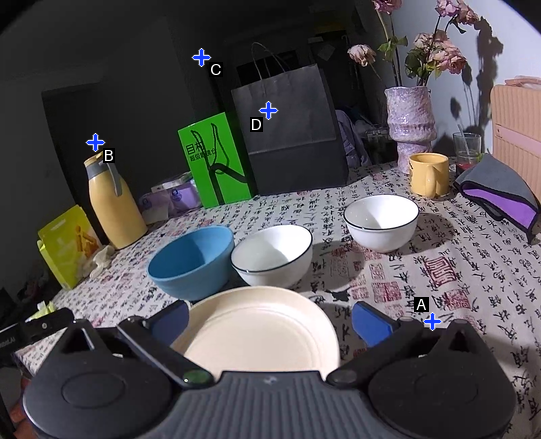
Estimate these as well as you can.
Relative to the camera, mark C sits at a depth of 281.2 centimetres.
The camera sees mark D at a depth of 60.8 centimetres.
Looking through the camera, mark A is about 22.9 centimetres away.
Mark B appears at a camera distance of 265.6 centimetres.
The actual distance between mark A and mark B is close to 386.8 centimetres.
